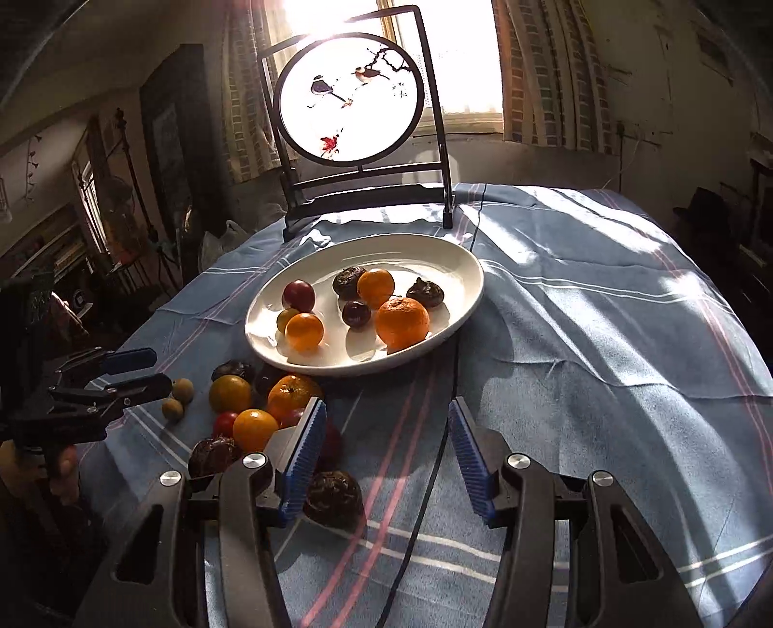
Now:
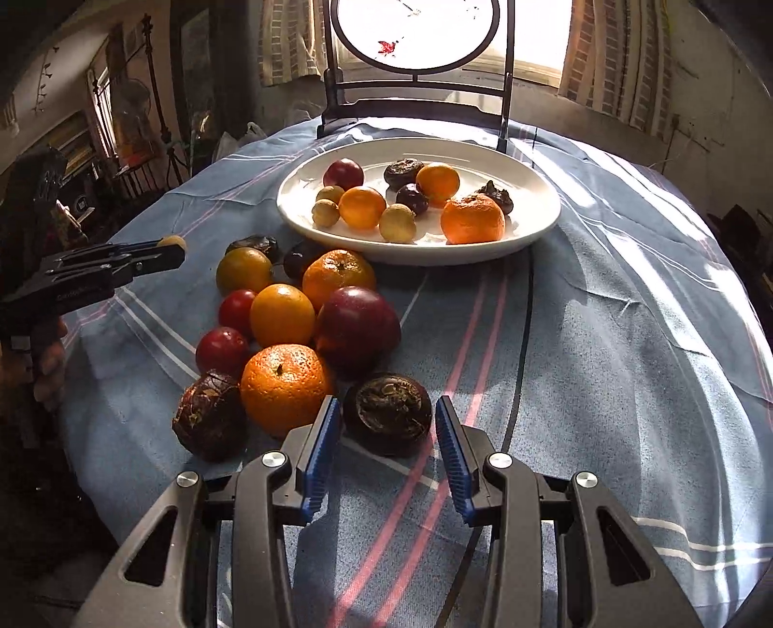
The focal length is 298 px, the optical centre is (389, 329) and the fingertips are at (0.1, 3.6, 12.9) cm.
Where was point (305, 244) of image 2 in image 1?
[269, 368]
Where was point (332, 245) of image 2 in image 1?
[286, 371]
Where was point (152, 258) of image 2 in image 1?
[140, 391]
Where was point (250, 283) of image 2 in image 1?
[233, 405]
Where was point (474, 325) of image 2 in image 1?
[403, 421]
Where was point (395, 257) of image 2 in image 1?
[337, 373]
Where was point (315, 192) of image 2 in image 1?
[276, 315]
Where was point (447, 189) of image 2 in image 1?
[384, 292]
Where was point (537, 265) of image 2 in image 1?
[464, 350]
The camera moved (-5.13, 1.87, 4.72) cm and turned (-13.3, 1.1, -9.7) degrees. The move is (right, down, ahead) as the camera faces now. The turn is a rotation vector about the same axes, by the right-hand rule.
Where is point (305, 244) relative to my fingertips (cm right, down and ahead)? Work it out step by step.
Same point in image 1: (269, 368)
Lens distortion: too large to triangulate
Estimated depth ≈ 19.6 cm
Right of the camera ≈ -5.8 cm
Down from the camera ≈ -5.9 cm
Offset = (right, down, depth) - fingertips = (-5.8, -5.9, 19.6) - (0.1, 3.6, 12.9) = (-5.9, -9.5, 6.7) cm
Would closing now pinch that exact spot? no
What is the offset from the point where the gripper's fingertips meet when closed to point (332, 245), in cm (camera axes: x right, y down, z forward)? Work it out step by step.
Same point in image 1: (286, 371)
Lens distortion: too large to triangulate
Estimated depth ≈ 17.8 cm
Right of the camera ≈ -3.5 cm
Down from the camera ≈ -5.2 cm
Offset = (right, down, depth) - fingertips = (-3.5, -5.2, 17.8) - (0.1, 3.6, 12.9) = (-3.6, -8.8, 4.9) cm
Would closing now pinch that exact spot? no
